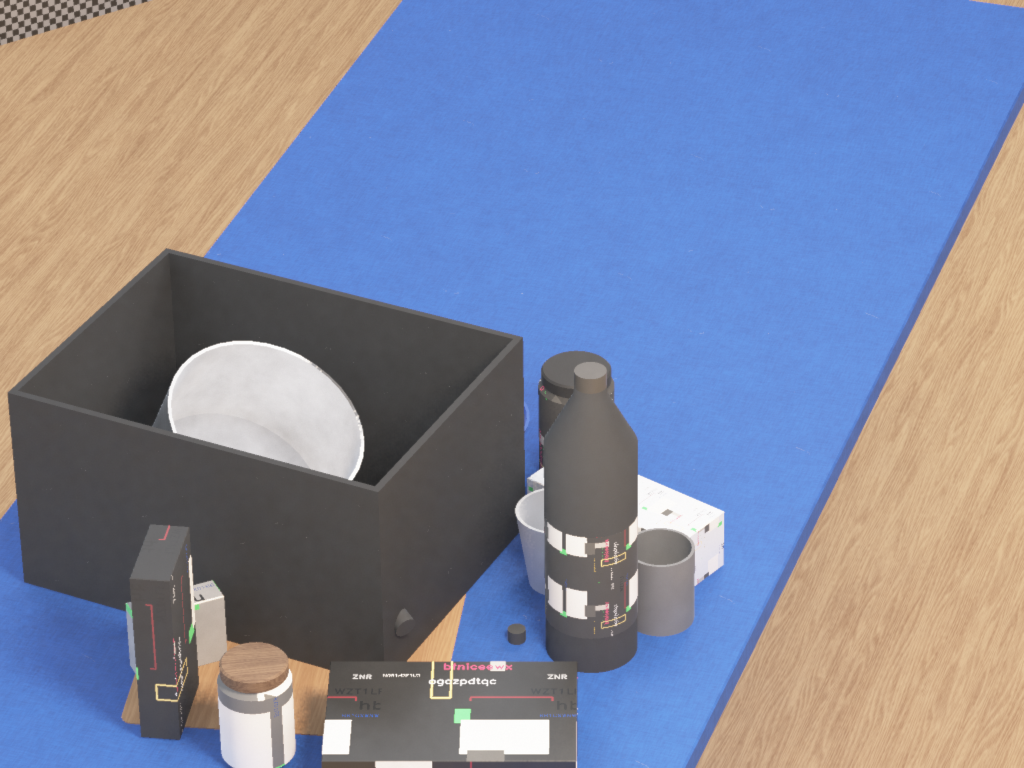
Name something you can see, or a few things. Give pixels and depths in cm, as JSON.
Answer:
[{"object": "bottle", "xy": [591, 529], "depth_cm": 405.2}, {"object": "cap", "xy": [516, 634], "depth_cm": 417.3}]

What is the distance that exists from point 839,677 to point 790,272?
3.601 ft

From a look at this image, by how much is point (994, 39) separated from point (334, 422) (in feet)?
4.105

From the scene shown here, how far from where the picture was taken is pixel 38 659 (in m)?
4.170

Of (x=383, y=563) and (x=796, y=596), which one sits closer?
(x=383, y=563)

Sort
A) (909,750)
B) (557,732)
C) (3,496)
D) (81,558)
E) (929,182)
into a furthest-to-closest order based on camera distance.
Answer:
(3,496)
(909,750)
(929,182)
(81,558)
(557,732)

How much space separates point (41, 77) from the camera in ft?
23.503

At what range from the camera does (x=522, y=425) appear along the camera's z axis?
4.284 m

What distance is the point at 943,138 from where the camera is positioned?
5.011 m

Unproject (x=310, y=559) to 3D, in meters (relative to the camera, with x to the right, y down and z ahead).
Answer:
(-0.189, 0.164, 4.088)

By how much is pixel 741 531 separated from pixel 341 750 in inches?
23.02

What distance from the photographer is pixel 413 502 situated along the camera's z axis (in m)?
4.086

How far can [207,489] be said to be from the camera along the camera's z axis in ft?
13.464

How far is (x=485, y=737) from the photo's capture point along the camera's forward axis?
3.949 m

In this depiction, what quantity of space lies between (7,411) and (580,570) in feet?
7.760

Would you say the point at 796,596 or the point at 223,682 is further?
the point at 796,596

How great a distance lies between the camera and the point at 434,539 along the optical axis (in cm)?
415.1

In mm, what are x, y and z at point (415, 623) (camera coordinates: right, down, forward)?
(-92, 228, 4156)
